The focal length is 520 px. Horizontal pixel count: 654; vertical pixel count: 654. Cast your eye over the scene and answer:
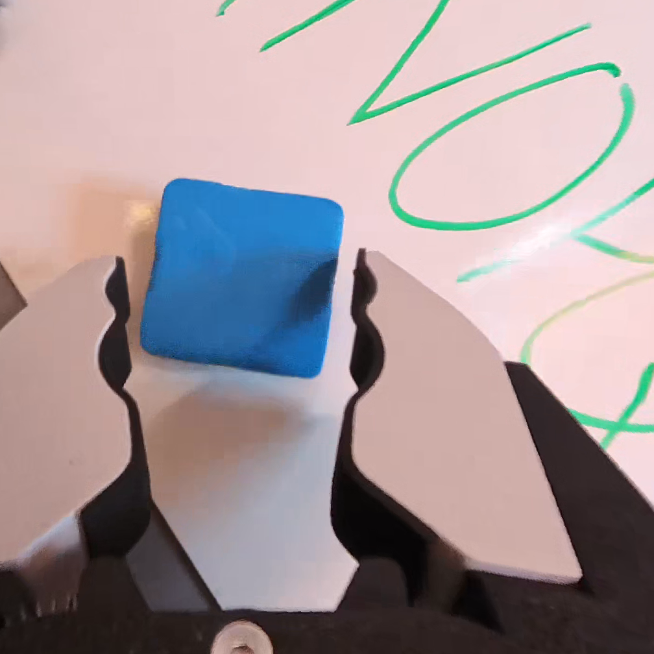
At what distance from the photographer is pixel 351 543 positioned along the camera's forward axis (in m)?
0.08

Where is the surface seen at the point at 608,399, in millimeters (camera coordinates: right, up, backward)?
(81, -21, -176)

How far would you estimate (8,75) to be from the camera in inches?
5.90

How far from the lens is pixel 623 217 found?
0.580 ft

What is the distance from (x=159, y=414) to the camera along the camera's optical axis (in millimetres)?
158

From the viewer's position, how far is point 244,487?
6.35 inches

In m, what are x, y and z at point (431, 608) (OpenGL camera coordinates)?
(0.012, -0.036, -0.073)

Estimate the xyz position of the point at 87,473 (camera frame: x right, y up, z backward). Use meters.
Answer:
(-0.033, -0.020, -0.068)

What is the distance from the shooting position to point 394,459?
0.08 m

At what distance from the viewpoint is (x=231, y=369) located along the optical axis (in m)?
0.16

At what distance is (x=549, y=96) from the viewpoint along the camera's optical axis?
17.4 centimetres

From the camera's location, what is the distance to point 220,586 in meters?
0.16
